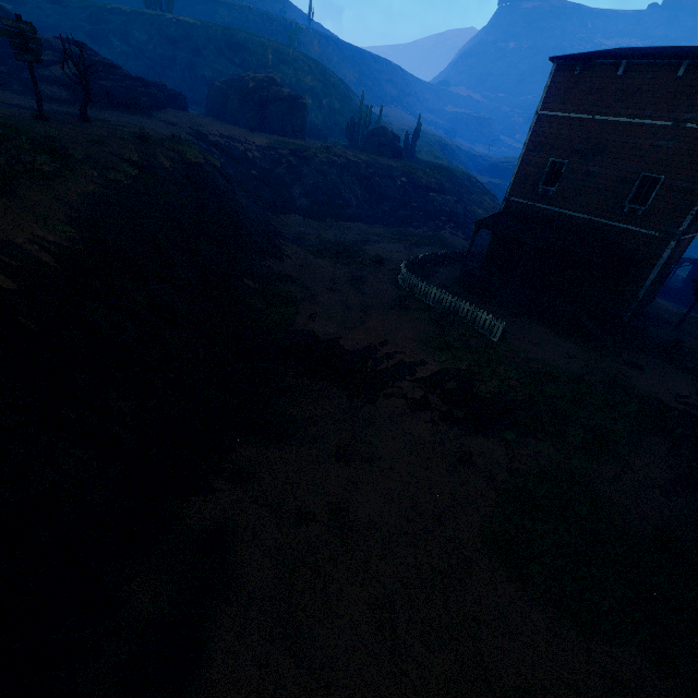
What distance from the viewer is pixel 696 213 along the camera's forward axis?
14812mm

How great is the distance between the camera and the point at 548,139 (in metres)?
17.5

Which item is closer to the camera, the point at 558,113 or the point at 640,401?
the point at 640,401

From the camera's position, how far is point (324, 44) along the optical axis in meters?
75.4

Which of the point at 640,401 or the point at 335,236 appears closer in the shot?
the point at 640,401

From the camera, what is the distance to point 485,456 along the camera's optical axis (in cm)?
1212

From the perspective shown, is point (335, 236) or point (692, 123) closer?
point (692, 123)

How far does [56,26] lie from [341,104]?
136ft

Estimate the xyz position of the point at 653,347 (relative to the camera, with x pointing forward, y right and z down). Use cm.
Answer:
(1742, 1522, -8)

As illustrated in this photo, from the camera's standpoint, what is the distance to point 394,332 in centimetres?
1523

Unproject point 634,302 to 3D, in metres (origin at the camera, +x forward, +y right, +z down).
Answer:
(16.50, 13.48, -2.19)

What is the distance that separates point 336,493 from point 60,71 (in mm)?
33117

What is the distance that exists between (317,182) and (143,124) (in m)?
13.6

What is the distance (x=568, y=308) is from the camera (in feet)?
57.3

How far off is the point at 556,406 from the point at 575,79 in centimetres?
1514

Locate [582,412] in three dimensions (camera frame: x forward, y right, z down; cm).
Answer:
(1340, 898, 245)

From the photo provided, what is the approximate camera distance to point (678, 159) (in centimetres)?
1435

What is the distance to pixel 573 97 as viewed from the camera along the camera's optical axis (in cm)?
1638

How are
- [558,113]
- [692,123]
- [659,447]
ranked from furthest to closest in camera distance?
[558,113]
[692,123]
[659,447]

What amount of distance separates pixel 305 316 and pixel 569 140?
1534 centimetres

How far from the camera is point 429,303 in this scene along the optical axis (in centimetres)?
1825

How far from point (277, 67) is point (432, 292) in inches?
2207

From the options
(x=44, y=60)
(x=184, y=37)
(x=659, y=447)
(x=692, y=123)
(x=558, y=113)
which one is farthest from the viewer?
(x=184, y=37)
